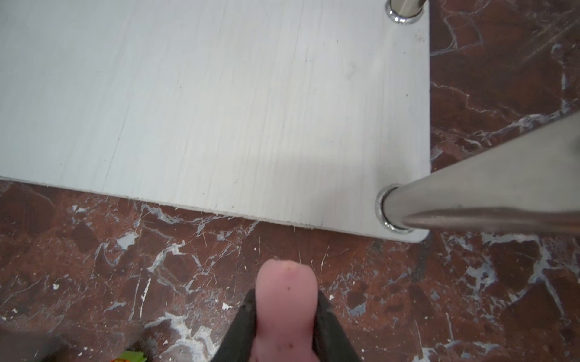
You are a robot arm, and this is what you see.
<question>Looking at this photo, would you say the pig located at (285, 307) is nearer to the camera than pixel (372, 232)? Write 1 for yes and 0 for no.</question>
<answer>1</answer>
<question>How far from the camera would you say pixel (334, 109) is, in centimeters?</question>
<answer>15.6 cm</answer>
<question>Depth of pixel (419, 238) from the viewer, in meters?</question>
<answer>0.135 m</answer>
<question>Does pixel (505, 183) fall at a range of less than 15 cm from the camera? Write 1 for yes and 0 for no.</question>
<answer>1</answer>
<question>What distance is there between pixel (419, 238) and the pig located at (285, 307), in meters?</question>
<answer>0.106 m</answer>
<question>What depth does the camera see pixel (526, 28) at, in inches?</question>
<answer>9.4 in</answer>
